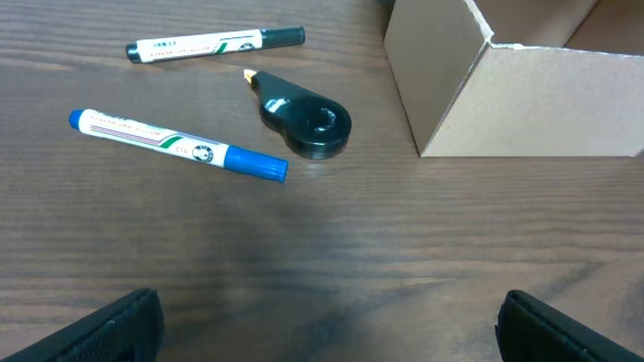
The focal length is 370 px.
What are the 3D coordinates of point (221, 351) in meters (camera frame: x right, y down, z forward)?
(-0.050, 0.084, 0.181)

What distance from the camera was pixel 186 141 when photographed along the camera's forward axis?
0.228 meters

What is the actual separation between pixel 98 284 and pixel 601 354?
0.210m

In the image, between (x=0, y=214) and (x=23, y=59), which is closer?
(x=0, y=214)

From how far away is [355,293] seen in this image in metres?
0.205

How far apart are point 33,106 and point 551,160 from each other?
0.378 meters

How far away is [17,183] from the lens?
214 millimetres

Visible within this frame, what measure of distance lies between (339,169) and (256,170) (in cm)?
5.8

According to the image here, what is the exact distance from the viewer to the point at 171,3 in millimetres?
327

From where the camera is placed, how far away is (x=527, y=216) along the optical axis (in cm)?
25.0

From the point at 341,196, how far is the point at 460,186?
88 mm

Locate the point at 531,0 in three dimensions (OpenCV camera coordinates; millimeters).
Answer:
(183, -158, 314)

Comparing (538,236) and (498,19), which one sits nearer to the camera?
(538,236)

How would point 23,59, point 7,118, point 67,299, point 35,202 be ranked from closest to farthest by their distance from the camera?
point 67,299, point 35,202, point 7,118, point 23,59

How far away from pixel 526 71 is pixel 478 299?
0.133 meters

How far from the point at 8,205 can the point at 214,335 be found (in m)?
0.141

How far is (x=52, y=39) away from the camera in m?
0.282

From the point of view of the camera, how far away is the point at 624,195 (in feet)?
0.895

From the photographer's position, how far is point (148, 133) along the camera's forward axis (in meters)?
0.228

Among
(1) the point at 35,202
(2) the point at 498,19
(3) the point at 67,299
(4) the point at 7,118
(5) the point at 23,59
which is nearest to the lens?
(3) the point at 67,299

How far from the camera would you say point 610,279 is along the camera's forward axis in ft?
0.758

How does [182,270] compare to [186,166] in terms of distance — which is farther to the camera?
[186,166]

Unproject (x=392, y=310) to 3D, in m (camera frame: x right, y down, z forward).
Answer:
(0.040, 0.072, 0.203)
